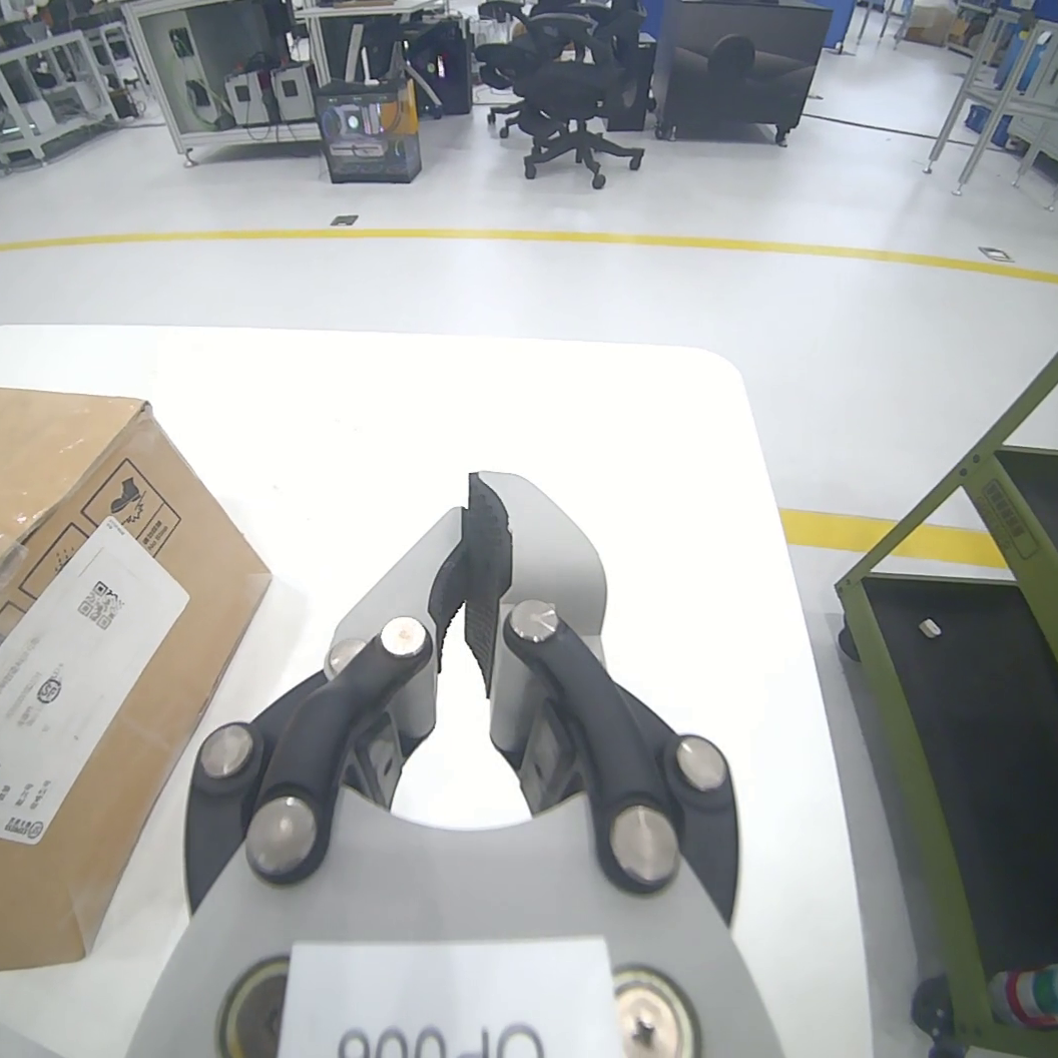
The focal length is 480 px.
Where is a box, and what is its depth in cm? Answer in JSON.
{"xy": [4, 501], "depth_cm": 20.1}
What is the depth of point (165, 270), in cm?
206.2
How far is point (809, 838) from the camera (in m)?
0.239
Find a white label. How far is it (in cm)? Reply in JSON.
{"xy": [4, 758], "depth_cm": 18.3}
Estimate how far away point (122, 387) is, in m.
0.513
